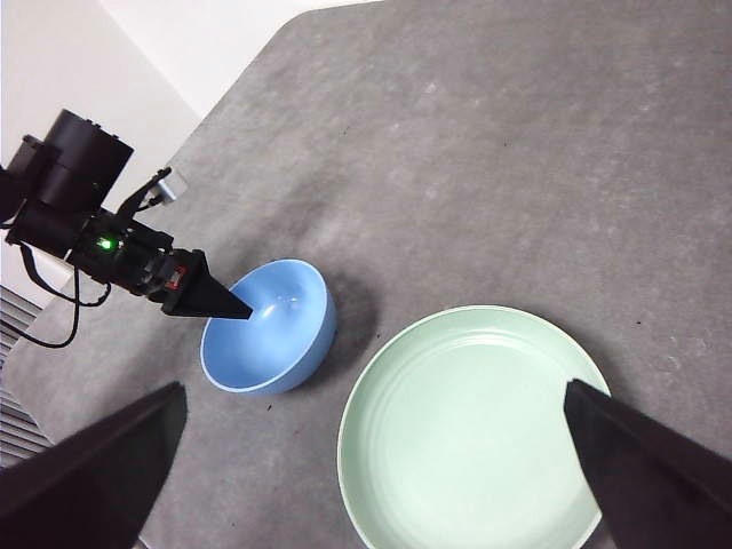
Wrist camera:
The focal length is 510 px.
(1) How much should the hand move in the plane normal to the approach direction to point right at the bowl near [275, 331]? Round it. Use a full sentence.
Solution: Aligning the claw with the bowl near [275, 331] in the end effector's frame takes 4in to the left and 7in down.
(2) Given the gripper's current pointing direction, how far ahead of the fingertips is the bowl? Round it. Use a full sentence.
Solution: Along the tool axis, the bowl sits beyond the tool tip by 14in.
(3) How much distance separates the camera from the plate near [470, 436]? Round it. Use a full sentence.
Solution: The camera's distance to the plate comes out to 15in.
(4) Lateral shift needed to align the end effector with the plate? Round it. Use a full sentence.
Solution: The lateral move that lines the hand up with the plate is 3in to the right.
